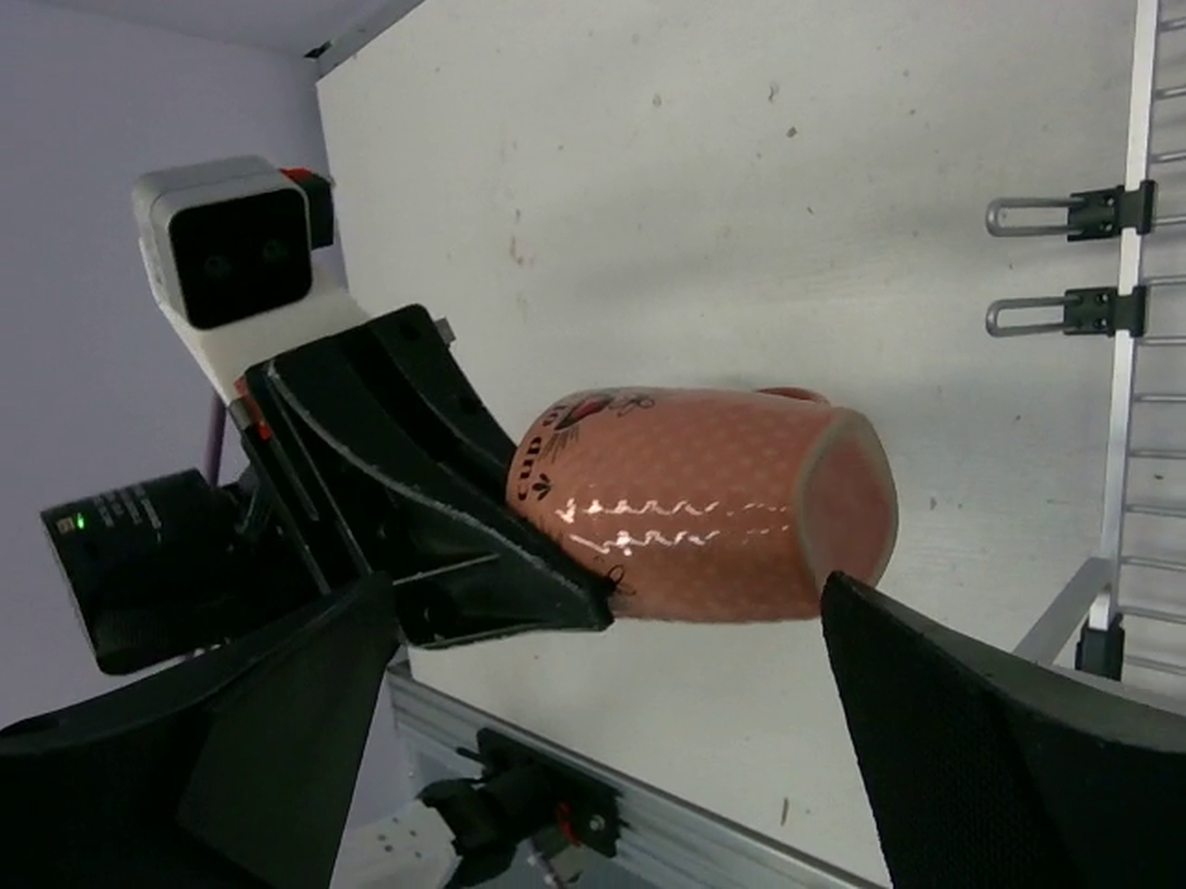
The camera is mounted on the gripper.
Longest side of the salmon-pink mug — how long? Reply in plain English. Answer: End to end, the salmon-pink mug spans about 10.0 cm.
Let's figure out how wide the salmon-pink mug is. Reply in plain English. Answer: The salmon-pink mug has a width of 5.7 cm.
